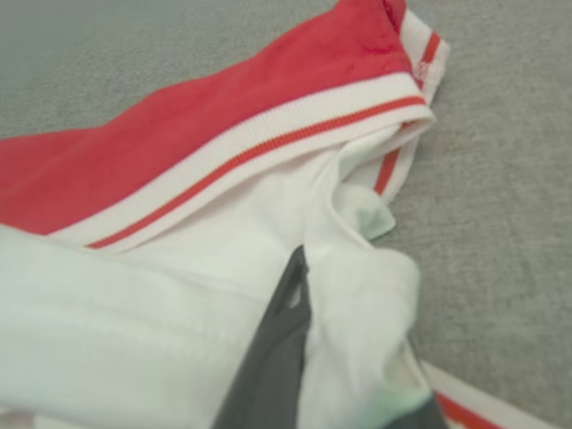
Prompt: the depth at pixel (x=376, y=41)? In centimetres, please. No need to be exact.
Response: 11 centimetres

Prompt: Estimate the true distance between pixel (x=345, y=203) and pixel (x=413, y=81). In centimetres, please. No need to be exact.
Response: 4 centimetres

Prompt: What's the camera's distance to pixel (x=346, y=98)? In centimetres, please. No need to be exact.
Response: 10 centimetres

